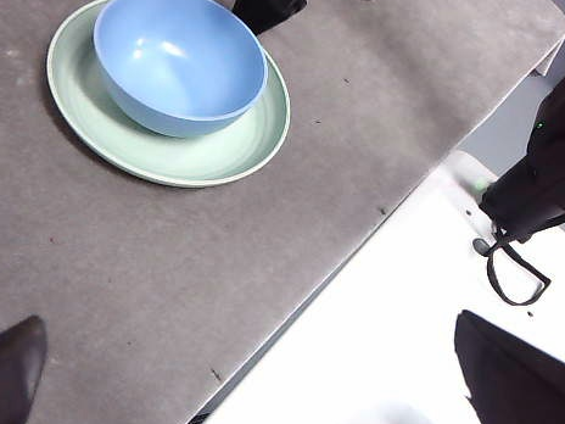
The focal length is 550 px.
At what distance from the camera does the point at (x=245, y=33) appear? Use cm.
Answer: 47.2 centimeters
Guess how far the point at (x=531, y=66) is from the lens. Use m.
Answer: 0.754 meters
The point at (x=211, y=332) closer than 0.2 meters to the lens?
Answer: No
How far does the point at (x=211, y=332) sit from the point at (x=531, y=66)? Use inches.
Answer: 23.7 inches
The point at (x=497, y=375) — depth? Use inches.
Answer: 4.1 inches
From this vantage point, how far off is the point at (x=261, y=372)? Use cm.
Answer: 37.5 centimeters
